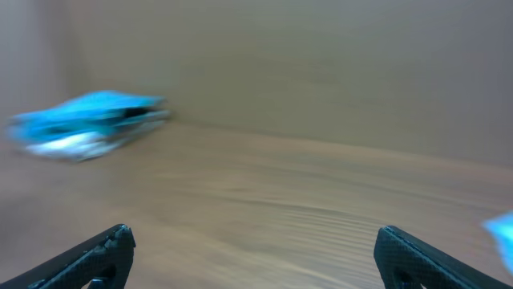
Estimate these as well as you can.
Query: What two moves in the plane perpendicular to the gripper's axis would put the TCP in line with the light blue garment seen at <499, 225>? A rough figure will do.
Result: 13 inches to the right and 7 inches down.
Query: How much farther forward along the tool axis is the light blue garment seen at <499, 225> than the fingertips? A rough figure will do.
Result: Approximately 8 inches.
